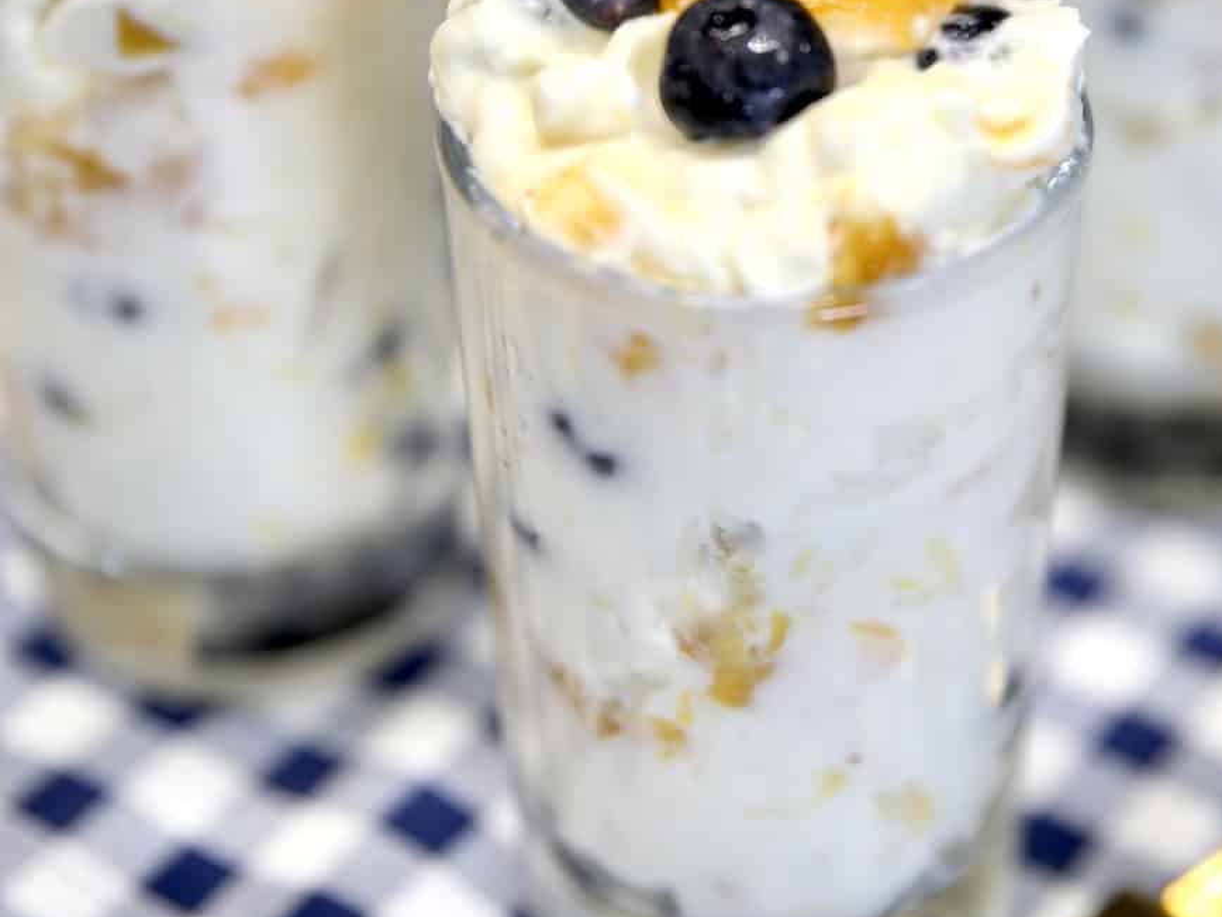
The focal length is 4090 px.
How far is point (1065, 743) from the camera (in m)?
0.41
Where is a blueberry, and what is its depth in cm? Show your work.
Location: (744, 65)
Edges: (662, 100), (821, 30)
Apparent size = sqrt((821 - 662)**2 + (100 - 30)**2) = 174 px
True size ~ 1.4 cm
Distance = focal length * true size / apparent size = 4090 * 1.4 / 174 = 32.9 cm
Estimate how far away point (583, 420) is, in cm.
33.6
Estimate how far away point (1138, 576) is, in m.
0.43
